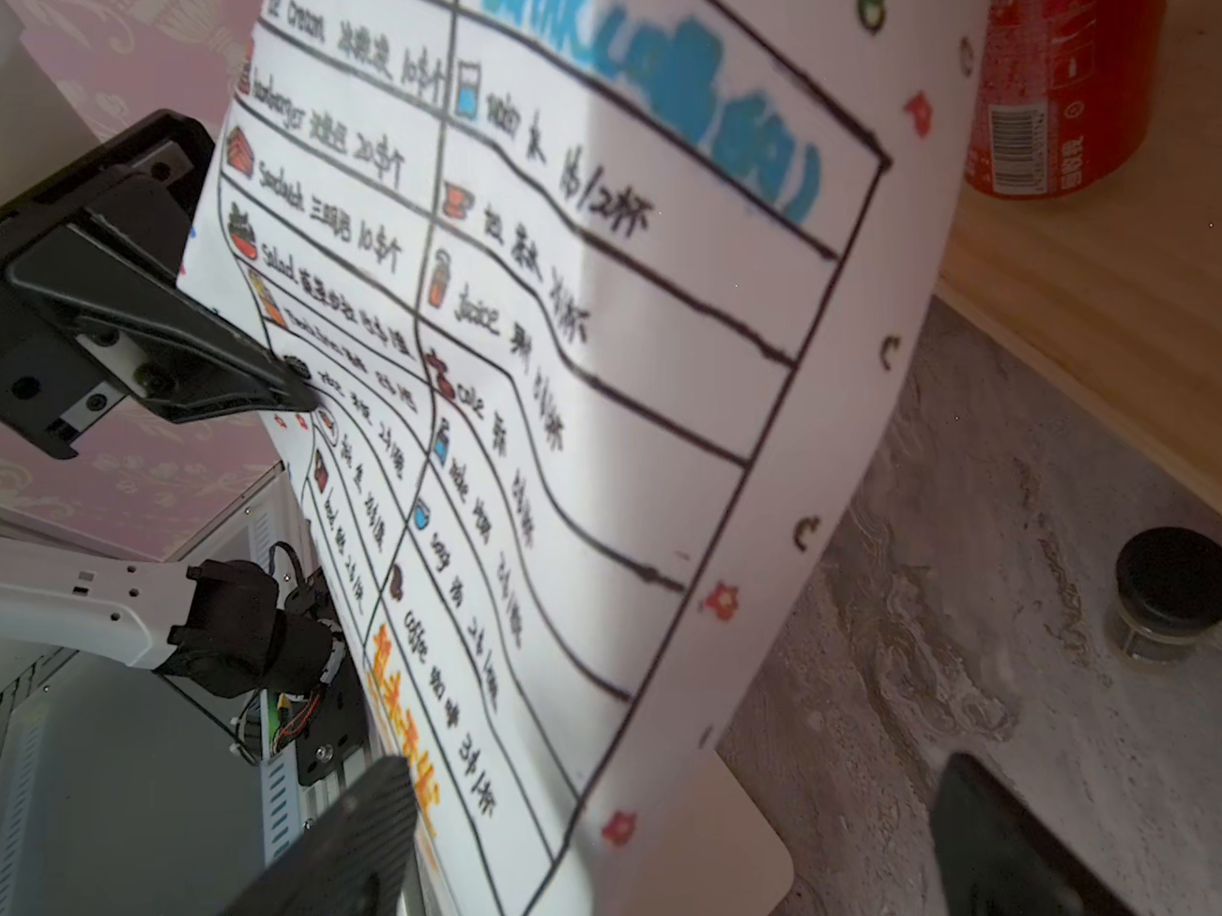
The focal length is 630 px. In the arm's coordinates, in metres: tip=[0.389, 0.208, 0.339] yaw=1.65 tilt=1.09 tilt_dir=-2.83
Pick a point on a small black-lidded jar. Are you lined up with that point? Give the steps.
Small black-lidded jar: at (1178, 589)
Where the gripper would land if lowered straight down: (687, 797)
Offset right in the picture ≈ 0.135 m
Offset up in the picture ≈ 0.085 m
Picture right, in the arm's axes = (cos(yaw), sin(yaw)) = (cos(1.65), sin(1.65)) = (-0.079, 0.997)
Picture up, in the arm's axes = (-sin(yaw), cos(yaw)) = (-0.997, -0.079)
Move = offset right × picture right + offset up × picture up = 0.135 × (-0.079, 0.997) + 0.085 × (-0.997, -0.079) = (-0.095, 0.128) m
New position = tip + move = (0.389, 0.208) + (-0.095, 0.128) = (0.294, 0.336) m
Length of the move = √((-0.095)² + 0.128²) = 0.159 m
Lined up (within 0.02 m)? 0.159 ≥ 0.02, so no
